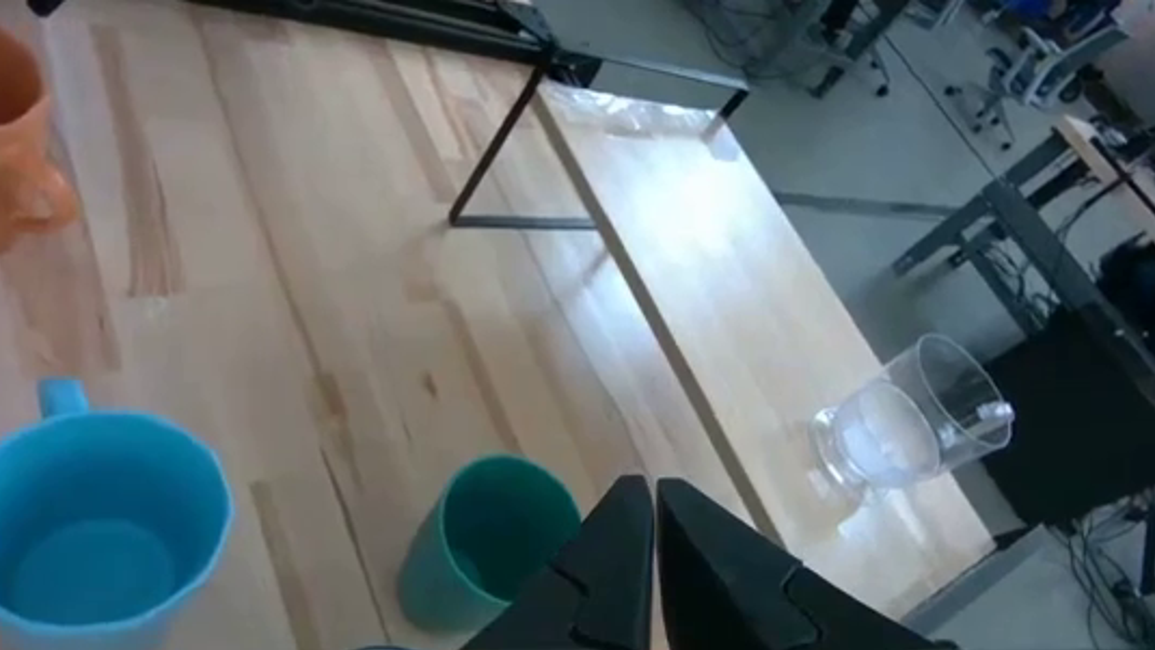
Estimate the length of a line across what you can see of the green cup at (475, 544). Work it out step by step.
Real span ≈ 11.2 cm
Edge pixels: (405, 615), (547, 473)
Span in the image = √((547 − 405)² + (615 − 473)²) = 201 px
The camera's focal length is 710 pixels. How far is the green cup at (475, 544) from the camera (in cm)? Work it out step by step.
Depth = focal length × real span / span in the image = 710 × 11.2 / 201 = 39.6 cm
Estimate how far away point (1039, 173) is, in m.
2.81
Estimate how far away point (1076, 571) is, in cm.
261.5
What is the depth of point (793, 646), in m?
0.06
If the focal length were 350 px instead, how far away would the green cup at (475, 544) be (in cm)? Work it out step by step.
Depth = focal length × real span / span in the image = 350 × 11.2 / 201 = 19.5 cm
